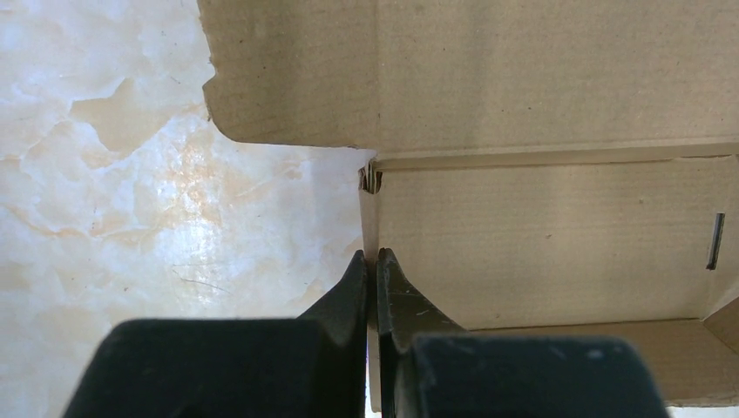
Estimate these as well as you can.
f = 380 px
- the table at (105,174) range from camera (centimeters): 17.2
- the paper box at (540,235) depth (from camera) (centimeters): 18.3
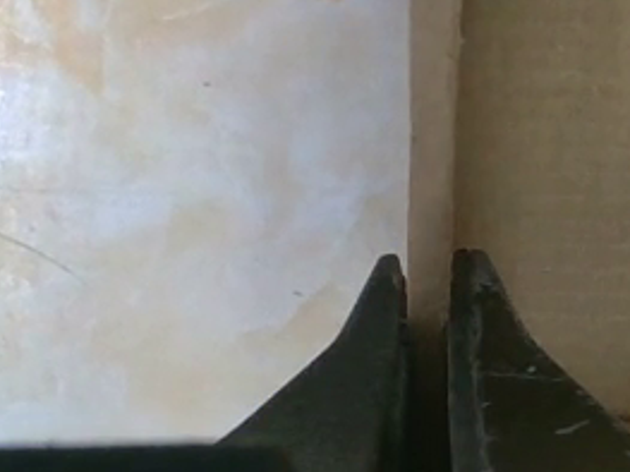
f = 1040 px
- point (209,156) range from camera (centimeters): 18.5
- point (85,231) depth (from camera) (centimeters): 19.2
